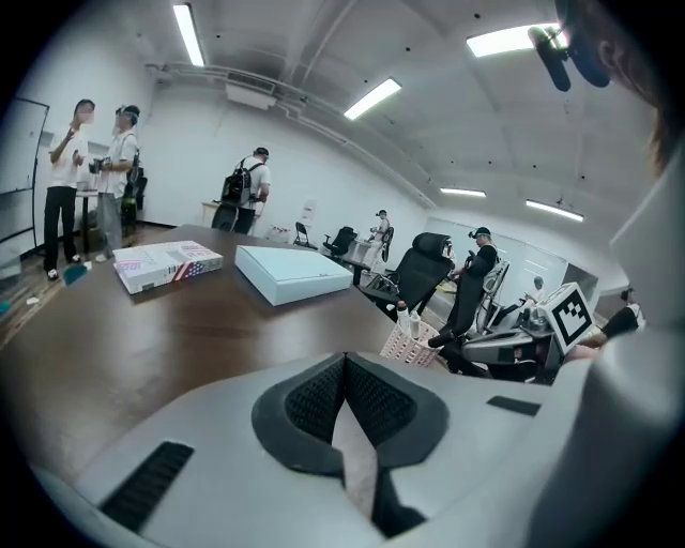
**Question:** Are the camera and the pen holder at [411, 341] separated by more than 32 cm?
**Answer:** no

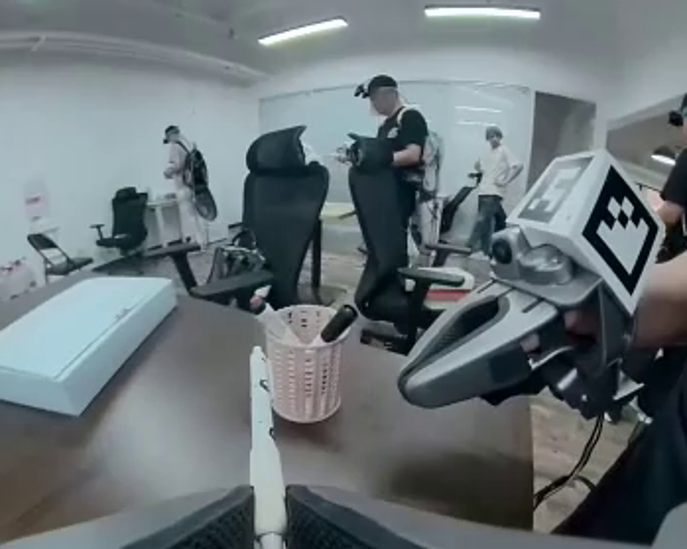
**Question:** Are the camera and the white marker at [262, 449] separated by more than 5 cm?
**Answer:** yes

